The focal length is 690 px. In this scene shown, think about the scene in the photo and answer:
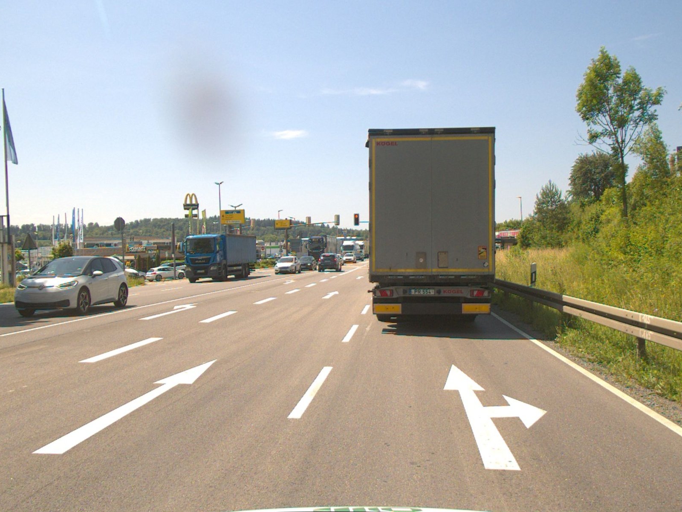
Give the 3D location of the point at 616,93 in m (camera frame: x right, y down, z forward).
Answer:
(12.40, -6.96, 31.13)

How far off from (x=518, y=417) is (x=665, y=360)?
2970 millimetres

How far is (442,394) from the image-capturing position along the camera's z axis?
25.6 feet

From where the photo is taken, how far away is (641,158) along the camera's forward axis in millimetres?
39303

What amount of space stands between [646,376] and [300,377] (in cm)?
435

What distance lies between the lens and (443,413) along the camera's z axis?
6793 millimetres

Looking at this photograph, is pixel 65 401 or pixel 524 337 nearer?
pixel 65 401

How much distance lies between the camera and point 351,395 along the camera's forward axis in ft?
25.3

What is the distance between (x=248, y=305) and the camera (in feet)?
70.7

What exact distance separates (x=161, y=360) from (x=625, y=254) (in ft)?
57.5

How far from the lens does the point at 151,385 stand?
27.0 feet

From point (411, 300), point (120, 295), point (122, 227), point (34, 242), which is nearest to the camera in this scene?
point (411, 300)

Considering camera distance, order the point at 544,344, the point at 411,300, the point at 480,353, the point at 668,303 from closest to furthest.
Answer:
the point at 480,353
the point at 544,344
the point at 411,300
the point at 668,303

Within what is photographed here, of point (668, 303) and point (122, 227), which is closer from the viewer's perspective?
point (668, 303)

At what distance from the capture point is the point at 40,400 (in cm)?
756

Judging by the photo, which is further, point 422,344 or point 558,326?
point 558,326

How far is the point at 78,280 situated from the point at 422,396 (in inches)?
556

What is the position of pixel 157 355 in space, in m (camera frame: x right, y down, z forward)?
(-2.92, 1.50, 10.93)

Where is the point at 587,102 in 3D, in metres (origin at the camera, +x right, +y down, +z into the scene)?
(10.85, -6.43, 30.41)

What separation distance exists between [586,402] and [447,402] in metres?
1.49

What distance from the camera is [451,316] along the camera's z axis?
693 inches

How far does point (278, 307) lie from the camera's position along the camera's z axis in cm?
2072

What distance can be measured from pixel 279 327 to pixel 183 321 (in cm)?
292
